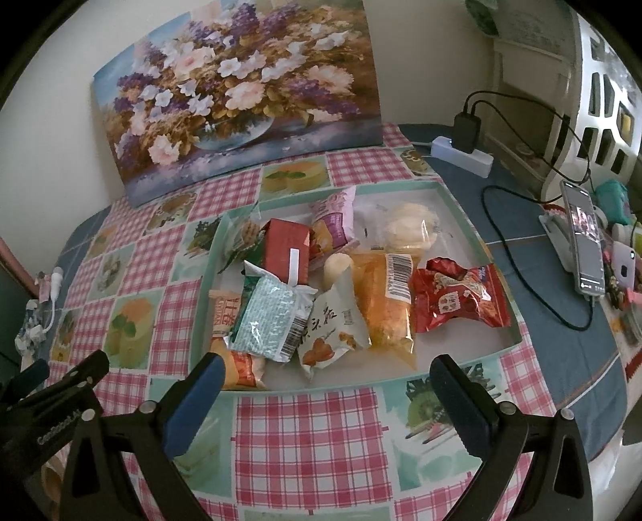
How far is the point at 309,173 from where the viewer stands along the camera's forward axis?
37.9 cm

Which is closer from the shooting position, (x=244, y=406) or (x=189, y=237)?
(x=244, y=406)

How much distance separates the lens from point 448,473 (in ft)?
0.43

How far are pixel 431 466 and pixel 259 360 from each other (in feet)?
0.54

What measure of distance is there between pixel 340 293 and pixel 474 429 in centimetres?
13.9

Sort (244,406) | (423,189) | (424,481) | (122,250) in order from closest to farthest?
(424,481) → (244,406) → (423,189) → (122,250)

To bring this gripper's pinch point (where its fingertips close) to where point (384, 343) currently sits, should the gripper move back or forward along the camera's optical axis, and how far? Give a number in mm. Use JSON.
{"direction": "forward", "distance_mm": 44}

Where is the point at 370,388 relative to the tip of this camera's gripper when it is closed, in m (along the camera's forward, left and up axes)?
(0.060, -0.037, -0.052)

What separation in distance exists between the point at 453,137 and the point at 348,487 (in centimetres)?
48.7

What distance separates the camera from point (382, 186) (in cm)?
29.6

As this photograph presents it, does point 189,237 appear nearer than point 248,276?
No

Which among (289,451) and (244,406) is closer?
(289,451)

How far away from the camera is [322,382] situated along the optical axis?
195mm

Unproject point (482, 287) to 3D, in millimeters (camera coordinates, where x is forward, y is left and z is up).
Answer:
(176, -131, -4)

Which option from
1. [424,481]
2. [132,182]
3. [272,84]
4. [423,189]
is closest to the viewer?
[424,481]

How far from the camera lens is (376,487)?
13.4cm

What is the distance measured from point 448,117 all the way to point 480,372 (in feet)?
1.91

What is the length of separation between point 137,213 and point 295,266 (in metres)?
0.48

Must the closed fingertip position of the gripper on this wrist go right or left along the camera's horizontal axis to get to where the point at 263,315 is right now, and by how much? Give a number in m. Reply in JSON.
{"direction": "left", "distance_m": 0.047}

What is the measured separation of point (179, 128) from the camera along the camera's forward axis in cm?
35.5

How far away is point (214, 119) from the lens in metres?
0.36

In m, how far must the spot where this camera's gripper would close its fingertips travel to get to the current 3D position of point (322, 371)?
0.08

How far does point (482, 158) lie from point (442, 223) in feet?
0.66

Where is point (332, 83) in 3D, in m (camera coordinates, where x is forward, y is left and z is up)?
(0.331, -0.013, 0.353)

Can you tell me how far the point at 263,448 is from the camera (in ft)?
0.54

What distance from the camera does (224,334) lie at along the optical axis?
186 mm

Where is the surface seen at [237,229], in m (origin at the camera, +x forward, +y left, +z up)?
(0.264, 0.100, 0.060)
